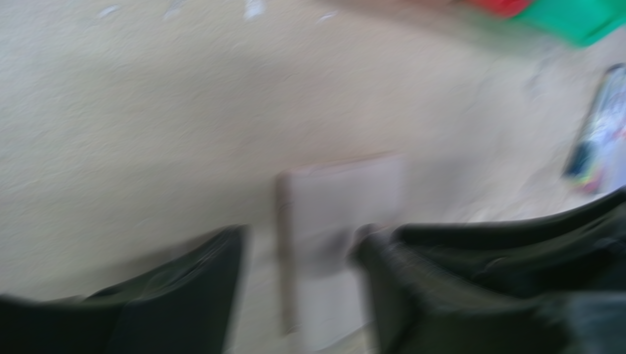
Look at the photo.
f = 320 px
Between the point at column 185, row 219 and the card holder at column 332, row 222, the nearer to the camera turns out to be the point at column 185, row 219.
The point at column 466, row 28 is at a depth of 21.2 cm.
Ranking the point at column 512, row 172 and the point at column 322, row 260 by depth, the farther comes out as the point at column 512, row 172.
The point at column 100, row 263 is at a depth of 12.2 cm.
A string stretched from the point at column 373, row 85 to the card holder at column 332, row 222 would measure 8.0 cm.
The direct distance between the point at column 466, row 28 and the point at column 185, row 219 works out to 21.2 cm.
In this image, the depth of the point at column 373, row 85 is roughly 17.9 cm.
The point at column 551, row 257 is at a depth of 9.6 cm.
